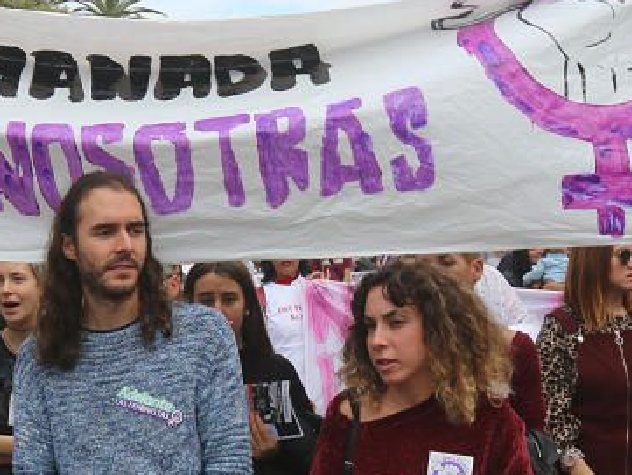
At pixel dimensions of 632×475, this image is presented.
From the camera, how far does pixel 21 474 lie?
325 cm

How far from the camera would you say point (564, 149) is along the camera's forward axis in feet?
12.2

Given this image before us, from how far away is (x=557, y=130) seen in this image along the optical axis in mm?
3734

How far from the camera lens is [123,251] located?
126 inches

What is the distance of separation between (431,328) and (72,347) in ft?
2.88

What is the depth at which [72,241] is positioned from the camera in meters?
3.28

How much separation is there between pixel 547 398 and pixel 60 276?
220 centimetres

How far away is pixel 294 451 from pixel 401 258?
2.66 feet

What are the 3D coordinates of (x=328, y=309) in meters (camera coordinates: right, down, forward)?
(0.06, 0.40, 7.32)

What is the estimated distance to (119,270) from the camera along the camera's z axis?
3216mm

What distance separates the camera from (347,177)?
3803mm

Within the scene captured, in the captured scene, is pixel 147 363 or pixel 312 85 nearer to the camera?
pixel 147 363

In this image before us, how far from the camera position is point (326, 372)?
23.5ft

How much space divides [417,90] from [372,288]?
720 millimetres

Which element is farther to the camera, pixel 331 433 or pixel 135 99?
pixel 135 99

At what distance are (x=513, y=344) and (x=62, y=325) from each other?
1.90 meters

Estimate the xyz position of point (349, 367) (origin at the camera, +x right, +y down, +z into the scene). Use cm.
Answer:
(8, 33, 341)

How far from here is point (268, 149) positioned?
12.6 feet

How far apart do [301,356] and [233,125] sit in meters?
3.57

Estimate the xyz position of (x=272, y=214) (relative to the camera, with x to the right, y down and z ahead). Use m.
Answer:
(-0.13, -0.06, 3.81)

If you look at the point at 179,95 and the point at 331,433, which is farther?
the point at 179,95
